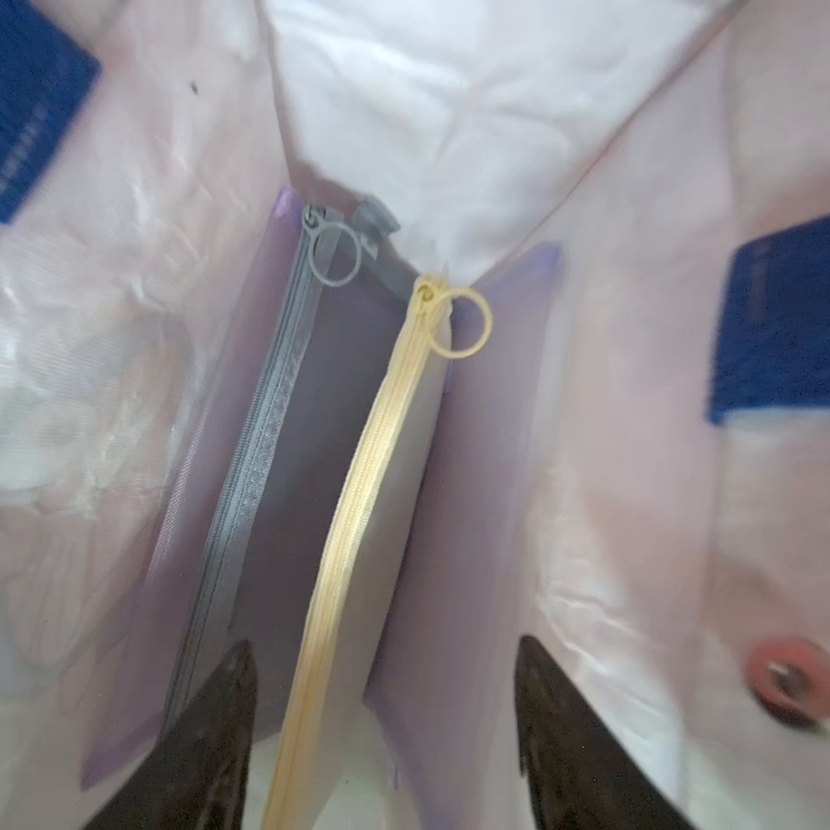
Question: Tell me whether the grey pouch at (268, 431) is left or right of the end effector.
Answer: left

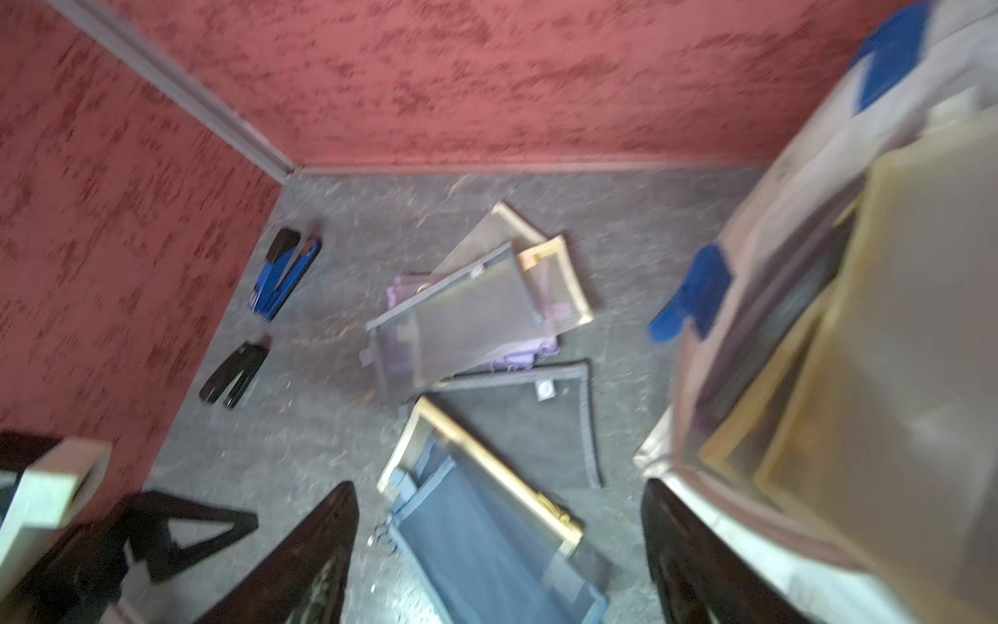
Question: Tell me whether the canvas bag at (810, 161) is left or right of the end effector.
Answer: right

